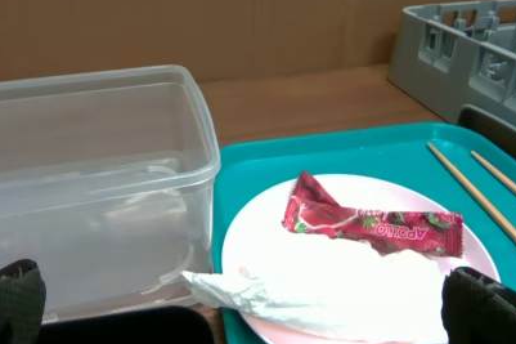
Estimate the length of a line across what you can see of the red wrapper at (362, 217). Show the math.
Real size ≈ 13.0 cm
Opposite edges: (289, 199), (462, 243)
Apparent size = √((462 − 289)² + (243 − 199)²) = 179 px
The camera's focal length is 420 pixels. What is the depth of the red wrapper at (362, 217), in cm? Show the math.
Distance from the camera = focal length × real size ÷ apparent size = 420 × 13.0 ÷ 179 = 30.5 cm
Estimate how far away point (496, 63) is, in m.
0.440
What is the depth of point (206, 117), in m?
0.297
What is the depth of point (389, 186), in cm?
35.8
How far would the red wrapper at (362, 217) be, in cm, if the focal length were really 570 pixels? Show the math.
Distance from the camera = focal length × real size ÷ apparent size = 570 × 13.0 ÷ 179 = 41.4 cm
